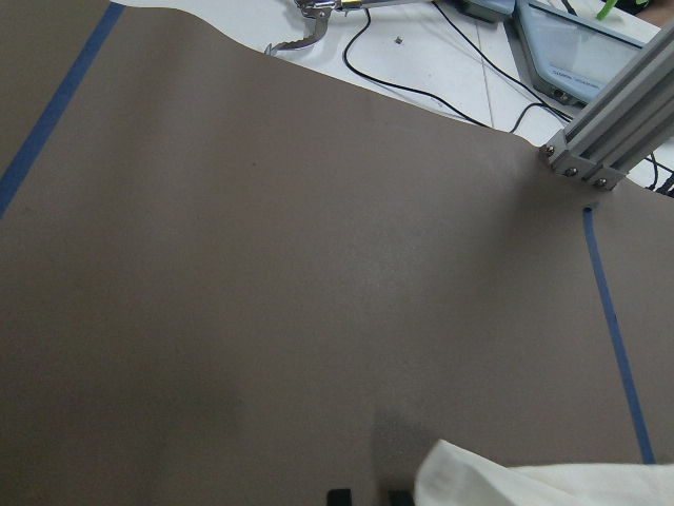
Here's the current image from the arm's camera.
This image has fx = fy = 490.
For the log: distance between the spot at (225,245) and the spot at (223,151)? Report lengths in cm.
7.2cm
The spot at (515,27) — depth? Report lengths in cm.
80.1cm
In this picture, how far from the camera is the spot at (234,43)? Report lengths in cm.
37.6cm
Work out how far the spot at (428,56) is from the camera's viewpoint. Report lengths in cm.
66.4cm
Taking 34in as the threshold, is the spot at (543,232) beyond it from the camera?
no
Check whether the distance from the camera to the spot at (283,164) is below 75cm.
yes
